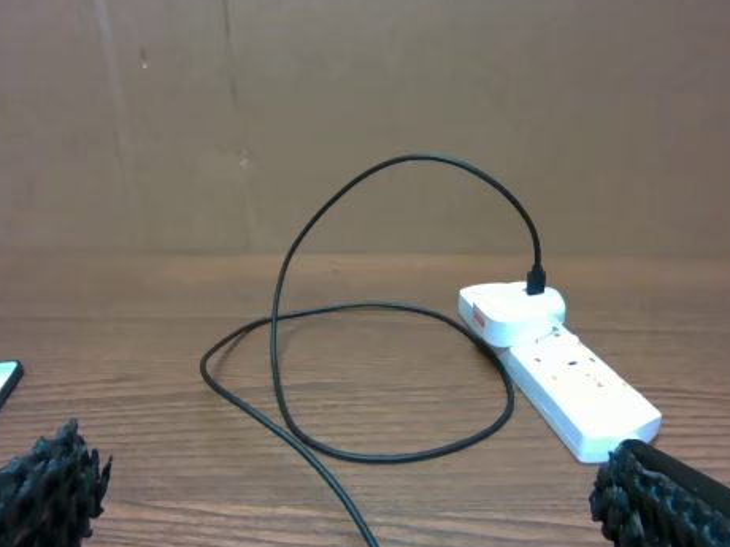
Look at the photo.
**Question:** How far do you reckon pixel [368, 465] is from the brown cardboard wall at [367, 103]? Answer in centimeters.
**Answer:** 39.3 cm

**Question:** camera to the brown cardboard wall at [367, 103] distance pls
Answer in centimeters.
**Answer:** 57.0 cm

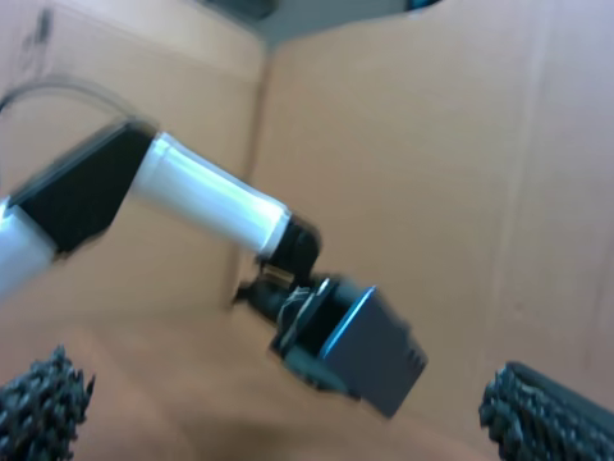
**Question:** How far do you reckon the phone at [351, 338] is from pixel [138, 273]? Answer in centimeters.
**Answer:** 80.8 cm

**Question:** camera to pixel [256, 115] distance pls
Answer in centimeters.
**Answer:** 113.8 cm

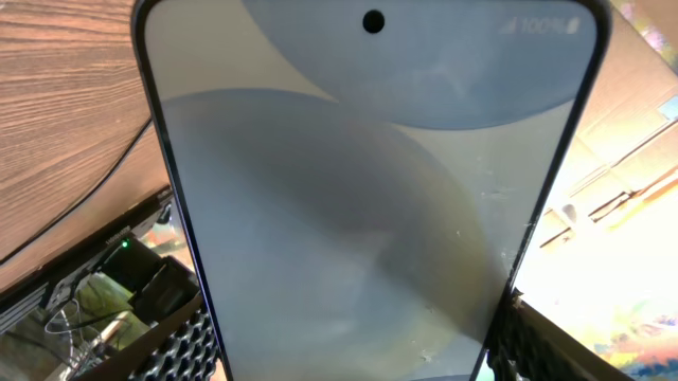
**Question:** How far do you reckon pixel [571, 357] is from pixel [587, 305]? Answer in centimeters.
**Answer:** 127.4 cm

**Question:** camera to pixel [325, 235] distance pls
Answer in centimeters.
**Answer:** 7.8 cm

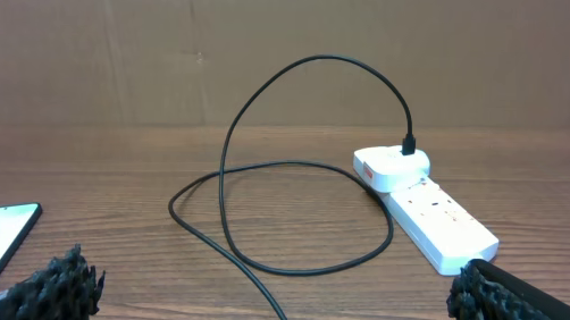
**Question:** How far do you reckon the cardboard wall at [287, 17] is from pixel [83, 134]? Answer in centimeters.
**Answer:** 39.5 cm

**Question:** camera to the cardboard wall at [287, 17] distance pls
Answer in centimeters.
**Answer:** 55.8 cm

